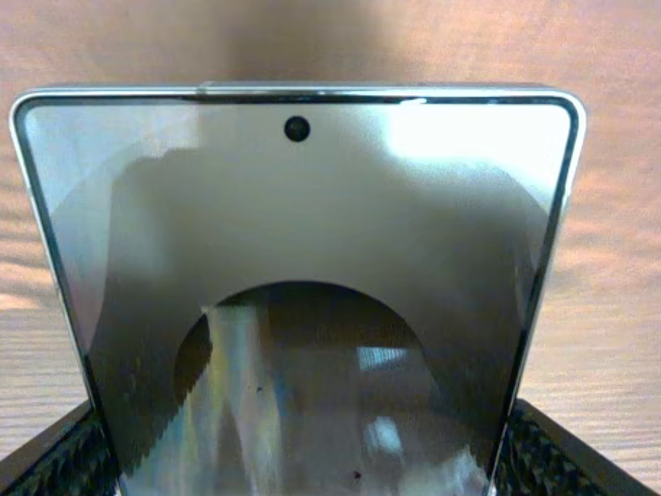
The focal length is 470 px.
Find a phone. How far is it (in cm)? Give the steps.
Pixel: (300, 230)
Endpoints: (62, 300), (538, 300)
Span in the image = 538 - 62 = 476 px
Real span ≈ 7.4 cm
Depth = focal length × real span / span in the image = 470 × 7.4 / 476 = 7.3 cm
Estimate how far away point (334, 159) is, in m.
0.064
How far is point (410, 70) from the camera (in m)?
0.214
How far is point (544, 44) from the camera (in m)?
0.221
